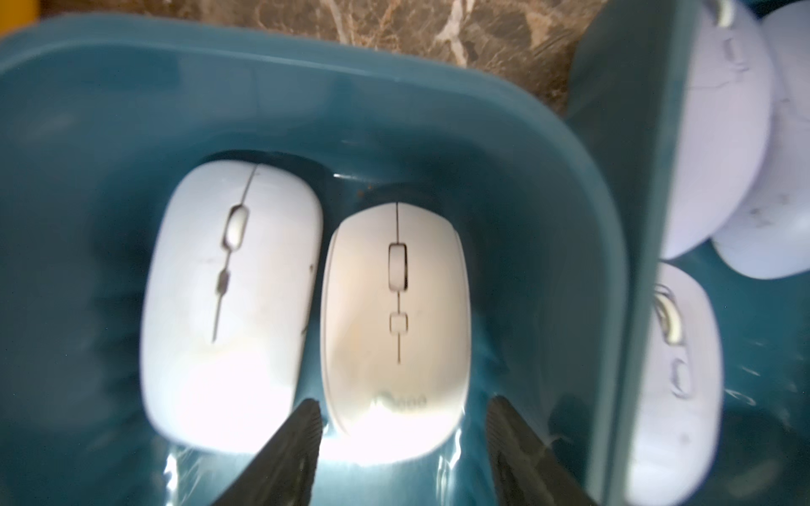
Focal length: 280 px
To center the white mouse located at (234, 259) on the tool axis, the gripper moves 6.0 cm left and 4.1 cm up.
The straight-line distance between the gripper tips and the teal bin located at (130, 99) is 11.4 cm.
Projected onto the approach axis, the distance from the fingertips to the white mouse located at (234, 259) comes to 2.5 cm.
